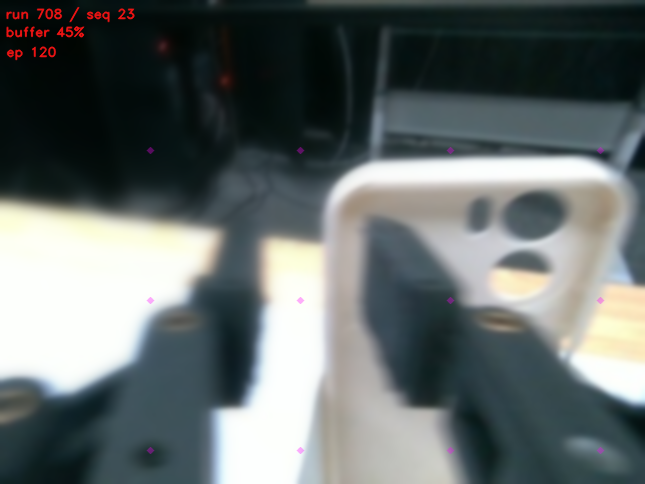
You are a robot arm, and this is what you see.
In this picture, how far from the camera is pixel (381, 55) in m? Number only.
1.44
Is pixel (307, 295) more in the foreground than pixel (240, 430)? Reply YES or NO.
NO
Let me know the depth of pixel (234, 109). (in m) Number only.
1.97
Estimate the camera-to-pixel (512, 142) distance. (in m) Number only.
1.56
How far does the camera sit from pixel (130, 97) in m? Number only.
1.34
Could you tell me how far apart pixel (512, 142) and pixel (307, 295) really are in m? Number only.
1.44
